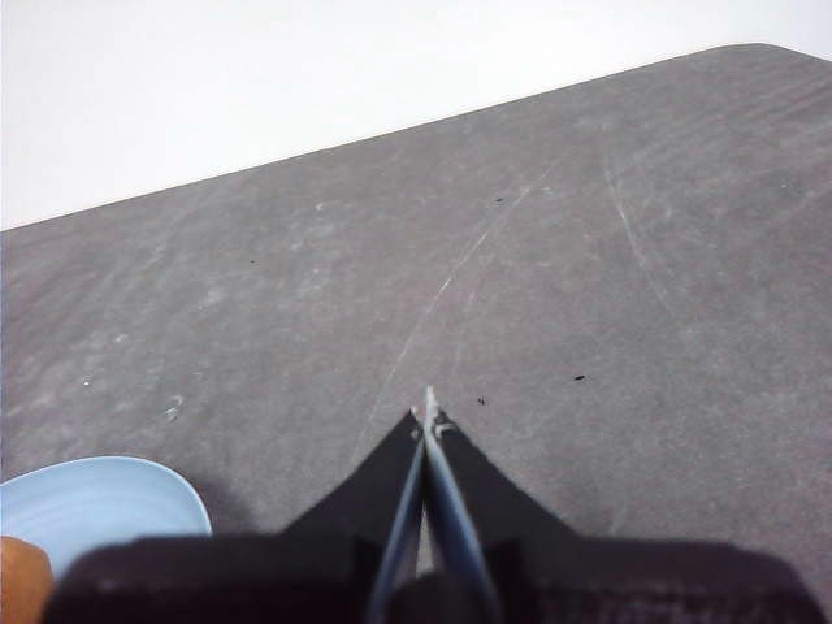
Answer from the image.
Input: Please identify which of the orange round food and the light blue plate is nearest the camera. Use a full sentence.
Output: Of the orange round food and the light blue plate, the lower depth value goes to the orange round food.
